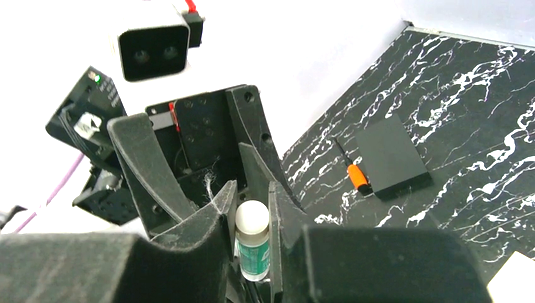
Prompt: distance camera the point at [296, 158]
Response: About 740 millimetres from the camera.

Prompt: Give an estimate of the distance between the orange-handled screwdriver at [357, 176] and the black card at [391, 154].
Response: I'd say 79 millimetres.

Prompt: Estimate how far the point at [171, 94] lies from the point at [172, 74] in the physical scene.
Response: roughly 15 millimetres

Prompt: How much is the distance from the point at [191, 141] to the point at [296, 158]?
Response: They're about 567 millimetres apart.

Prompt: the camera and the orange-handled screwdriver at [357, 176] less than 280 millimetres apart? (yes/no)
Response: No

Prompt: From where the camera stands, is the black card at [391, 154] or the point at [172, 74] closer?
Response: The nearer one is the point at [172, 74].

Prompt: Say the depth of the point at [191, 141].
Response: About 188 millimetres.

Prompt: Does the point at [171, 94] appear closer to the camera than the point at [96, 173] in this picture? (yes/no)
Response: Yes

